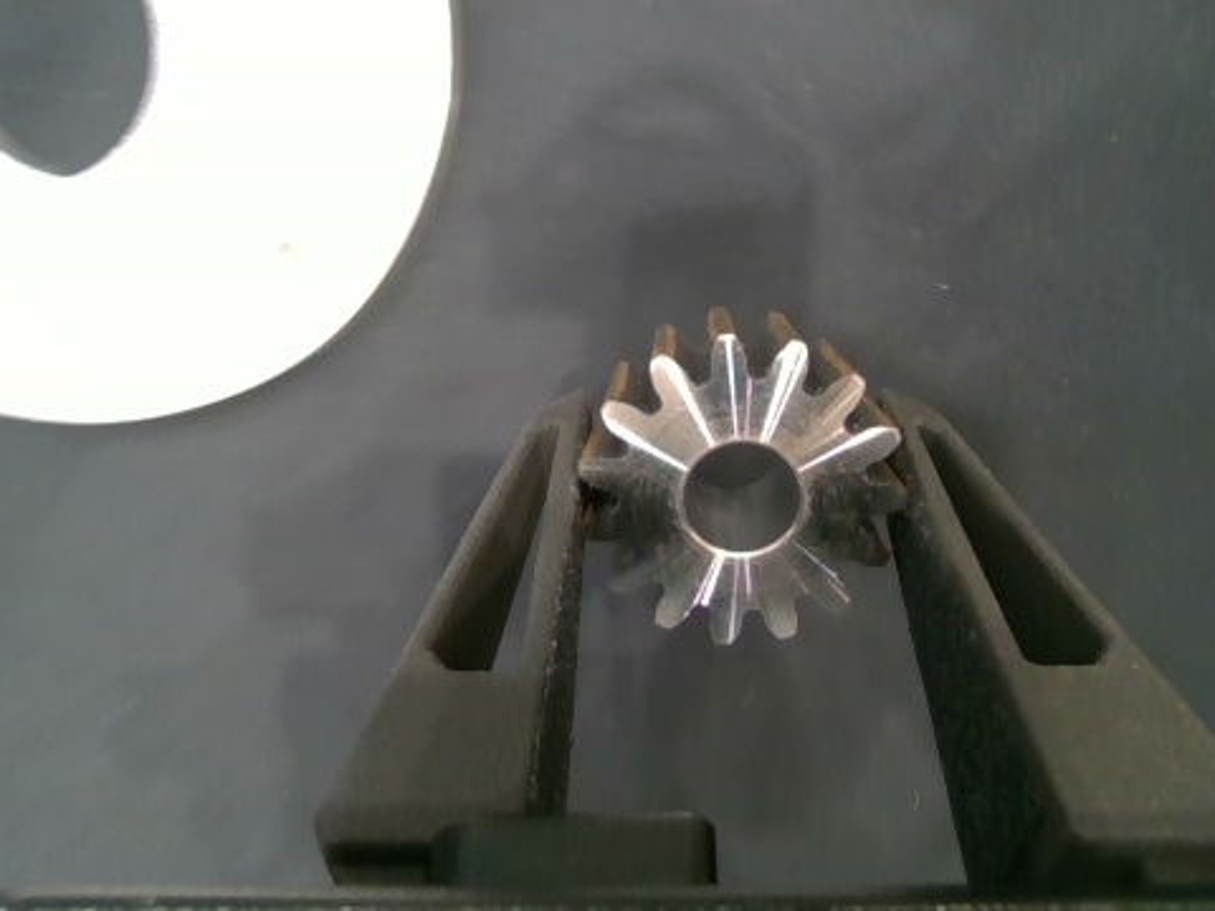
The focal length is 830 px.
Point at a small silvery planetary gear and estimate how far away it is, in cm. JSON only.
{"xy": [770, 446], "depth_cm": 10.1}
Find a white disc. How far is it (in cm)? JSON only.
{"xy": [99, 294], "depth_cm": 15.1}
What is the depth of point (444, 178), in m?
0.150
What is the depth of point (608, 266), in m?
0.154
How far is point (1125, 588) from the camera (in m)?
0.167
